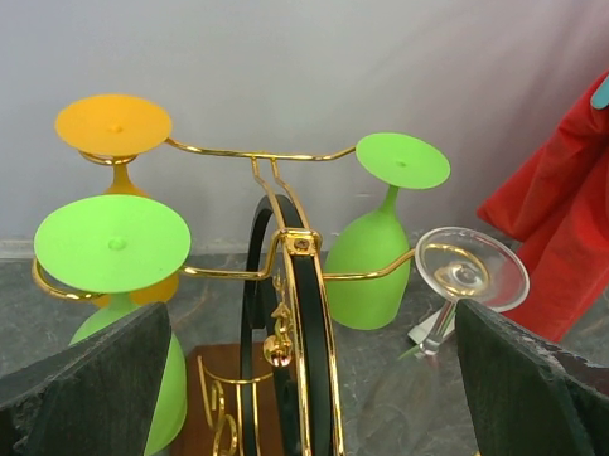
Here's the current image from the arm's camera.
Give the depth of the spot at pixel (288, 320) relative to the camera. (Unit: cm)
The depth is 28.1 cm.

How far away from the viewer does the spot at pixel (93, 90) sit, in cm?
The camera is 47.7 cm from the spot at pixel (93, 90).

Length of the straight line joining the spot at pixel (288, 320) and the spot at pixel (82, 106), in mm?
approx 217 mm

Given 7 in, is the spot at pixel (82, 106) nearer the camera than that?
no

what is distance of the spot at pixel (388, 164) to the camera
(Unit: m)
The spot at pixel (388, 164) sits about 0.381 m away.

